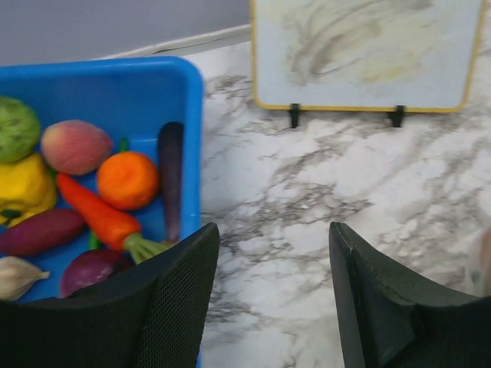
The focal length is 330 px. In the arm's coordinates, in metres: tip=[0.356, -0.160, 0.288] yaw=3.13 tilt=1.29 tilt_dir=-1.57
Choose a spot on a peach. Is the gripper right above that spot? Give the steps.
Peach: pixel (75, 143)
Going straight down, the gripper lands at: (284, 294)
Gap right in the image ≈ -0.255 m
Gap up in the image ≈ 0.169 m
Image right, in the arm's axes = (cos(yaw), sin(yaw)) = (cos(3.13), sin(3.13)) = (-1.000, 0.012)
Image up, in the arm's axes = (-sin(yaw), cos(yaw)) = (-0.012, -1.000)
Move = gap right × image right + gap up × image up = -0.255 × (-1.000, 0.012) + 0.169 × (-0.012, -1.000) = (0.253, -0.172) m
Target = tip + move = (0.356, -0.160) + (0.253, -0.172) = (0.609, -0.332) m
Distance to move = √(0.253² + (-0.172)²) = 0.306 m
Lined up (within 0.02 m)? 0.306 ≥ 0.02, so no
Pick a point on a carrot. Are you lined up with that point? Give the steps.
Carrot: pixel (116, 226)
Going straight down, the gripper lands at: (284, 294)
Gap right in the image ≈ -0.189 m
Gap up in the image ≈ 0.067 m
Image right, in the arm's axes = (cos(yaw), sin(yaw)) = (cos(3.13), sin(3.13)) = (-1.000, 0.012)
Image up, in the arm's axes = (-sin(yaw), cos(yaw)) = (-0.012, -1.000)
Move = gap right × image right + gap up × image up = -0.189 × (-1.000, 0.012) + 0.067 × (-0.012, -1.000) = (0.188, -0.069) m
Target = tip + move = (0.356, -0.160) + (0.188, -0.069) = (0.544, -0.229) m
Distance to move = √(0.188² + (-0.069)²) = 0.200 m
Lined up (within 0.02 m)? 0.200 ≥ 0.02, so no
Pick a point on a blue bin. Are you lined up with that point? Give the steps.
Blue bin: pixel (130, 95)
Going straight down, the gripper lands at: (284, 294)
Gap right in the image ≈ -0.189 m
Gap up in the image ≈ 0.225 m
Image right, in the arm's axes = (cos(yaw), sin(yaw)) = (cos(3.13), sin(3.13)) = (-1.000, 0.012)
Image up, in the arm's axes = (-sin(yaw), cos(yaw)) = (-0.012, -1.000)
Move = gap right × image right + gap up × image up = -0.189 × (-1.000, 0.012) + 0.225 × (-0.012, -1.000) = (0.186, -0.227) m
Target = tip + move = (0.356, -0.160) + (0.186, -0.227) = (0.542, -0.387) m
Distance to move = √(0.186² + (-0.227)²) = 0.293 m
Lined up (within 0.02 m)? 0.293 ≥ 0.02, so no
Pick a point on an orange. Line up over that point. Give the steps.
Orange: pixel (127, 172)
Going straight down, the gripper lands at: (284, 294)
Gap right in the image ≈ -0.187 m
Gap up in the image ≈ 0.133 m
Image right, in the arm's axes = (cos(yaw), sin(yaw)) = (cos(3.13), sin(3.13)) = (-1.000, 0.012)
Image up, in the arm's axes = (-sin(yaw), cos(yaw)) = (-0.012, -1.000)
Move = gap right × image right + gap up × image up = -0.187 × (-1.000, 0.012) + 0.133 × (-0.012, -1.000) = (0.185, -0.135) m
Target = tip + move = (0.356, -0.160) + (0.185, -0.135) = (0.541, -0.295) m
Distance to move = √(0.185² + (-0.135)²) = 0.229 m
Lined up before the move (within 0.02 m)? 0.229 ≥ 0.02, so no
